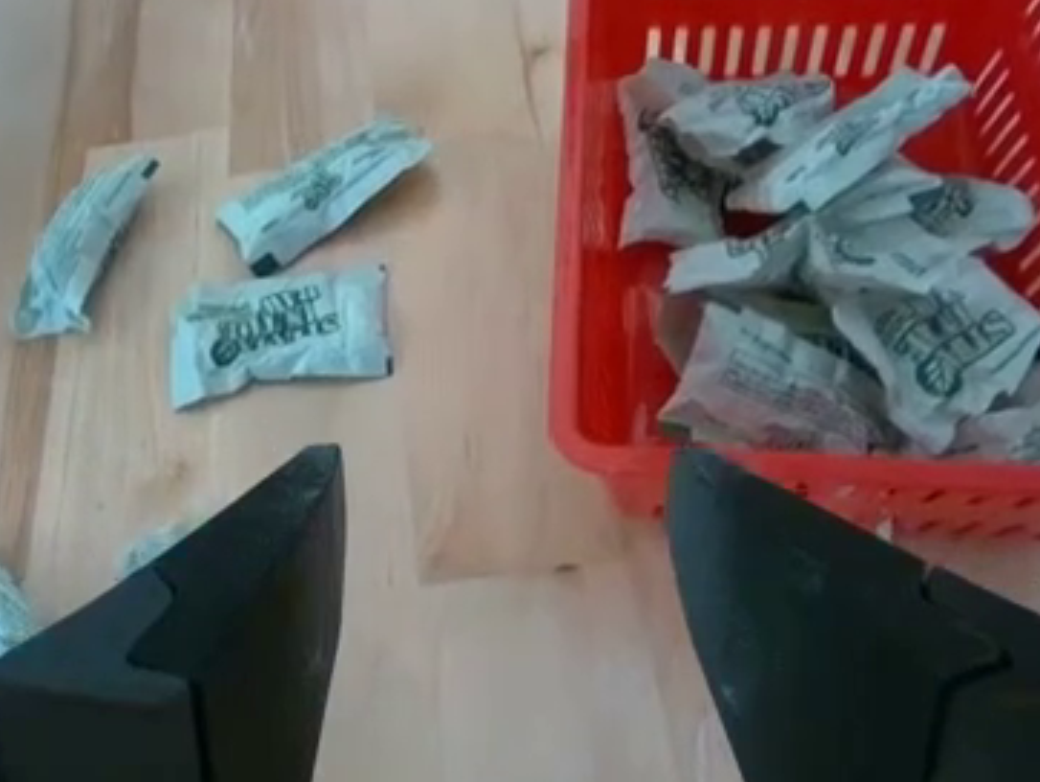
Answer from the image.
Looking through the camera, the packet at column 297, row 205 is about 9 inches away.
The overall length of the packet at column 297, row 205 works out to 2 inches.
